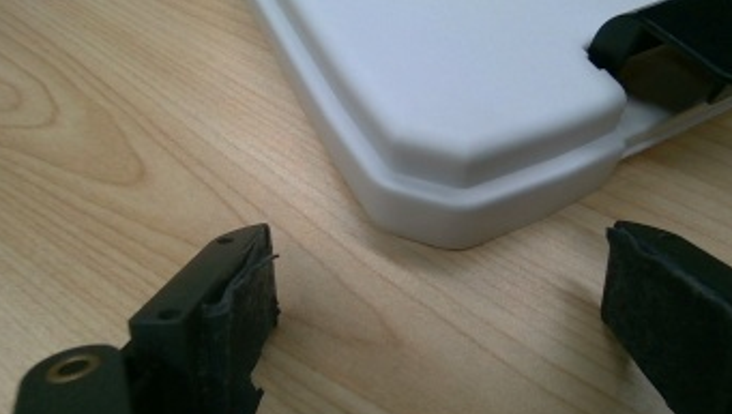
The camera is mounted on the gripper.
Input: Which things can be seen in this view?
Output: White plastic case or lid with a black part, two dark gripper fingers, wood-grain surface
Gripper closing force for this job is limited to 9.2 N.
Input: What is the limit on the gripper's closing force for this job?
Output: 9.2 N
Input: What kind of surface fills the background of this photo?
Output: Light wood-grain tabletop
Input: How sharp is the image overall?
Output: It is somewhat soft and grainy, with limited fine detail.
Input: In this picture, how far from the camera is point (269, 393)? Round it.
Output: 4 inches
